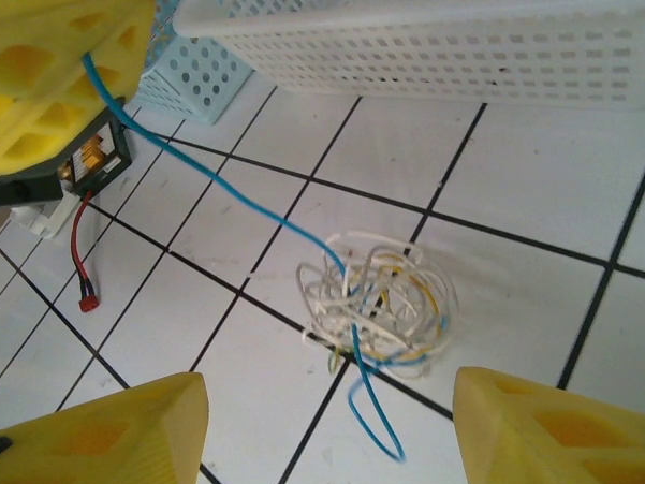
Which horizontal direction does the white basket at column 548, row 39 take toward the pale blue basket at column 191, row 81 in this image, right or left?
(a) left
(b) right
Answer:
a
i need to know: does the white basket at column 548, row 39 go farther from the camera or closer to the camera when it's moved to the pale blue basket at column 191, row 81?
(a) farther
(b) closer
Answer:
a
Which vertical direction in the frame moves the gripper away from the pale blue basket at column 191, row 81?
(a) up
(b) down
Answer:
b
